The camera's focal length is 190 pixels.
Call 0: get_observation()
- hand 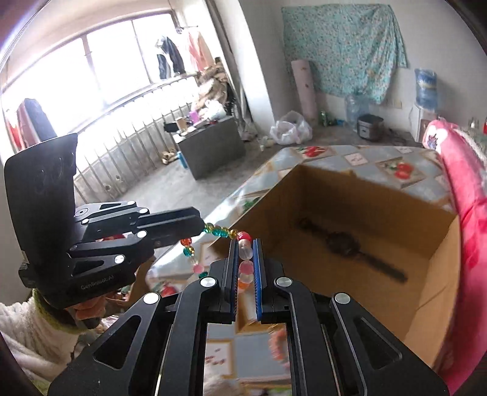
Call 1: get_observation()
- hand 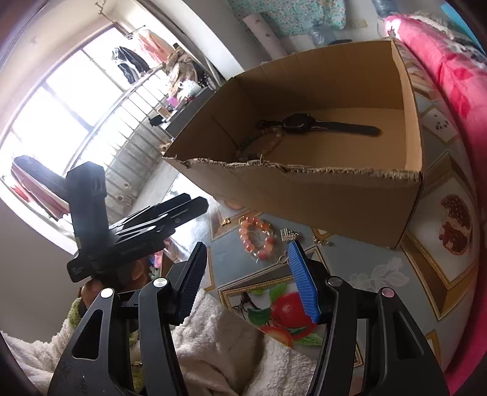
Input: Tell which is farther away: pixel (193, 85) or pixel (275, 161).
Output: Pixel (193, 85).
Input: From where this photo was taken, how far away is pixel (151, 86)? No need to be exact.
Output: It's about 7 feet away.
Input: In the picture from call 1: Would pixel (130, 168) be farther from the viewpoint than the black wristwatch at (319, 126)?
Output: yes
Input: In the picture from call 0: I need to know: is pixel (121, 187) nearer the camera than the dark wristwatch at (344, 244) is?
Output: no
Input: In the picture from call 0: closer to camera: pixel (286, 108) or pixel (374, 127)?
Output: Pixel (374, 127), by the look of it.
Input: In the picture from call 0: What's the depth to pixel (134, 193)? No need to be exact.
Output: The camera is 6 feet from pixel (134, 193).
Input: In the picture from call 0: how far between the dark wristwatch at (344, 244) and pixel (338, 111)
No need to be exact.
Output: 7 feet or so.
